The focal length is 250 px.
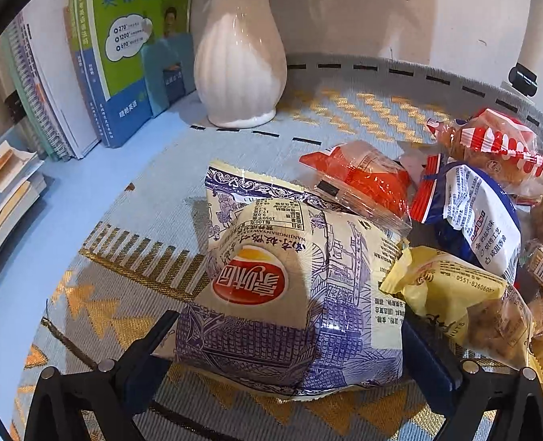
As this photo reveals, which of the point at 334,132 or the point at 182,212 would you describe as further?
the point at 334,132

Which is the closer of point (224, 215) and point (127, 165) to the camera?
point (224, 215)

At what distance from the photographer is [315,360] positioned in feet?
0.203

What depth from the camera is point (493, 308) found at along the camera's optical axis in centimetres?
5.8

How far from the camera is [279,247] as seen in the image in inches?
3.03

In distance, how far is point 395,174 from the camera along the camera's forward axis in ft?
0.397

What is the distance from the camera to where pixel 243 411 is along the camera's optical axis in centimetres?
8.1

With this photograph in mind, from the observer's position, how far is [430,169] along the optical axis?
149 mm

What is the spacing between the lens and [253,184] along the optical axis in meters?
0.112

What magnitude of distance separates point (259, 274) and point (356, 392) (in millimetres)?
74

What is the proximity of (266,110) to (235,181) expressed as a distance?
0.150 m

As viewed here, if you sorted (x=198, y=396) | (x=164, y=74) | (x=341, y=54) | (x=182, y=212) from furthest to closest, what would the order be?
(x=164, y=74) → (x=341, y=54) → (x=182, y=212) → (x=198, y=396)

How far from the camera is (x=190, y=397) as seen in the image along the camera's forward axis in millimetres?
84

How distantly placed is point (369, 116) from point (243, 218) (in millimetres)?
212

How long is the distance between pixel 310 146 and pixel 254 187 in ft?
0.394

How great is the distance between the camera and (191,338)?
0.067 m

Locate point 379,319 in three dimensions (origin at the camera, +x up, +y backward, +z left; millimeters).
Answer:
(-33, -72, -36)

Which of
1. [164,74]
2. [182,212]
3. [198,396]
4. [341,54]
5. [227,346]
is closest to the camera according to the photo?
[227,346]

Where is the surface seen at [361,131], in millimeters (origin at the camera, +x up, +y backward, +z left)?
(93, -228, -90)

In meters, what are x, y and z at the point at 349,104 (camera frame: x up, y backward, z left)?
(0.130, -0.241, -0.083)

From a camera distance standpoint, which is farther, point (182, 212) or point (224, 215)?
point (182, 212)

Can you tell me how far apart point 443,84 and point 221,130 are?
234 mm
